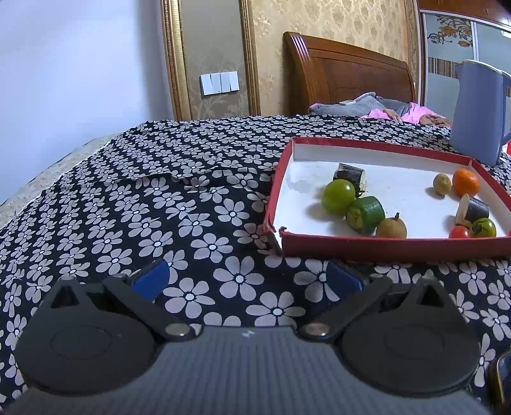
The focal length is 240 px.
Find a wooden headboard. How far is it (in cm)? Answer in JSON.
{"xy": [348, 77], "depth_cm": 123.8}
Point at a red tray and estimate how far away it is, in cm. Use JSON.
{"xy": [396, 246], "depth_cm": 14.6}
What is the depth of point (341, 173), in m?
0.23
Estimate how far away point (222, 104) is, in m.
0.95
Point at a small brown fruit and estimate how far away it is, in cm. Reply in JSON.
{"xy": [391, 227], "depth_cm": 16.6}
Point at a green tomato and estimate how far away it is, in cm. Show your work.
Location: (339, 195)
Opposite edges: (326, 210), (349, 181)
Apparent span = sqrt((349 - 326)^2 + (210 - 181)^2) = 37 px
Actual span ≈ 3.5 cm
Depth = focal length * actual span / apparent span = 240 * 3.5 / 37 = 22.7 cm
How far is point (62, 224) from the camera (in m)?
0.24
